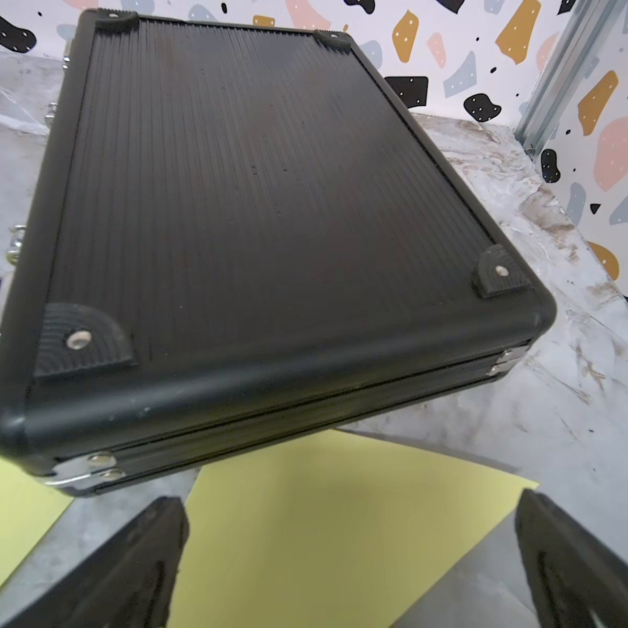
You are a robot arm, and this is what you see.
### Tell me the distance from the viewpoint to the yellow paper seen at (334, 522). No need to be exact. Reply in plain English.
The camera is separated from the yellow paper seen at (334, 522) by 14 cm.

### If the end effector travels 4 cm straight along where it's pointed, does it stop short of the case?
yes

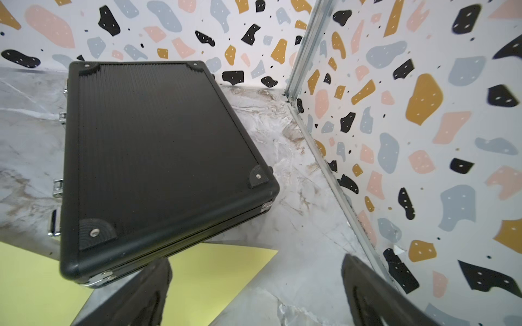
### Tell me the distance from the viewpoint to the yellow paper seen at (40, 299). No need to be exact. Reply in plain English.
The camera is separated from the yellow paper seen at (40, 299) by 16 cm.

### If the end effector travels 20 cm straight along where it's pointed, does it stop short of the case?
no

